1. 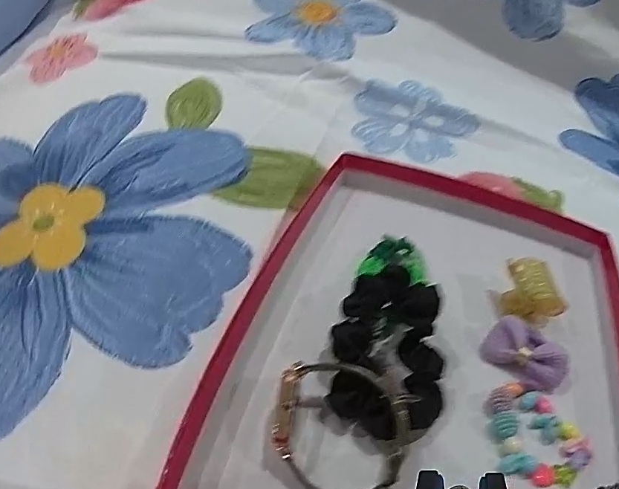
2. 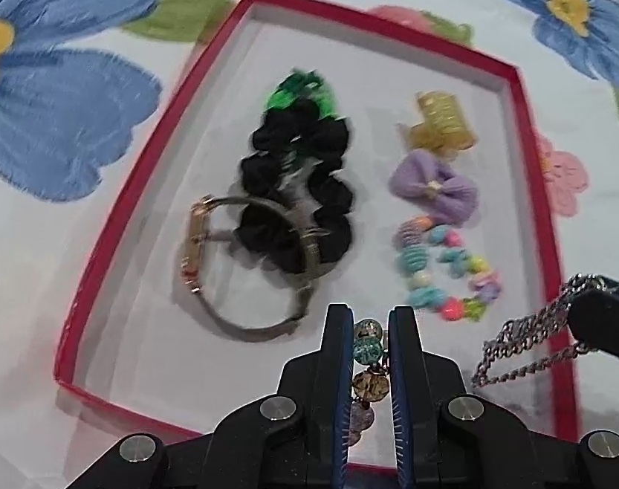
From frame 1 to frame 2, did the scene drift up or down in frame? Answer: up
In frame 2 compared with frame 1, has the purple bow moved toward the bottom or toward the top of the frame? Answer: toward the top
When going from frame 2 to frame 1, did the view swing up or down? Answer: up
